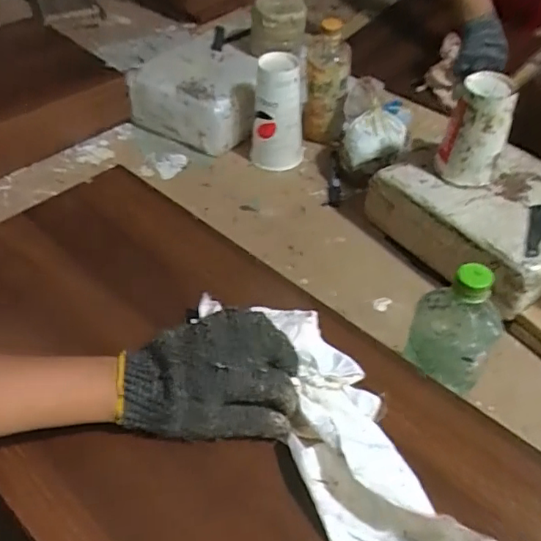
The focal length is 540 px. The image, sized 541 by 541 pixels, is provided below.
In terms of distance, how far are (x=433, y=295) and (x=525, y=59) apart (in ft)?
2.481

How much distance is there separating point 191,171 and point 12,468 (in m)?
0.522

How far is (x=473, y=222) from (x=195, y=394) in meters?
0.417

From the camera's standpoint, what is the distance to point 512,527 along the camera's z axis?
407 millimetres

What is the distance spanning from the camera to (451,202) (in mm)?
682

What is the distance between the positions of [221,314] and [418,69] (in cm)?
75.3

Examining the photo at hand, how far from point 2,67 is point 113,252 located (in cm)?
40.0

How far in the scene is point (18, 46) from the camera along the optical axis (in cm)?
81.6

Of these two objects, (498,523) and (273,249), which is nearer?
(498,523)

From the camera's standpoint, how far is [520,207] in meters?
0.681

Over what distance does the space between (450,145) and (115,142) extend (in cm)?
51.7

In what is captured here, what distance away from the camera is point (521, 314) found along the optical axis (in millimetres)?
657

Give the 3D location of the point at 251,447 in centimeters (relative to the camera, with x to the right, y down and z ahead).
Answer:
(-1.5, 14.3, 43.8)

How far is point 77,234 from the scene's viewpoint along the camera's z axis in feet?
2.003

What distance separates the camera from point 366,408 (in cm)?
46.3

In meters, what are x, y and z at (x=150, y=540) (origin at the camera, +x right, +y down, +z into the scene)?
(-0.087, 0.195, 0.392)

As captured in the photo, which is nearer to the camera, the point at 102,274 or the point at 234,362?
the point at 234,362

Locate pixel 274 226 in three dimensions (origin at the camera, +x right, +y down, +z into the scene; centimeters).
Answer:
(0.6, -6.3, 77.5)

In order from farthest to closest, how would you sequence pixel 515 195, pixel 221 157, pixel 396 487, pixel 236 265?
pixel 221 157
pixel 515 195
pixel 236 265
pixel 396 487

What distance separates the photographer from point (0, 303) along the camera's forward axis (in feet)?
1.911

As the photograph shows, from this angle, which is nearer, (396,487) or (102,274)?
(396,487)

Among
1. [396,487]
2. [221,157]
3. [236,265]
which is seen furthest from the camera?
[221,157]

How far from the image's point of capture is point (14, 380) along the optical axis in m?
0.379
